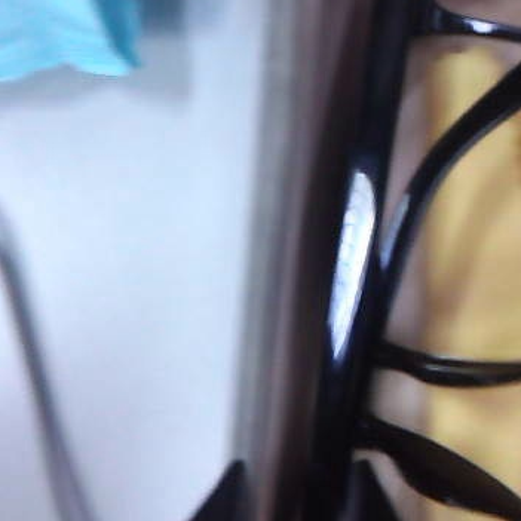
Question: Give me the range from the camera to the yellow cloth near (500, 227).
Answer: About 12.7 centimeters

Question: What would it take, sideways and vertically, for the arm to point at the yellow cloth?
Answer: 3.4 centimeters right; 1.1 centimeters up

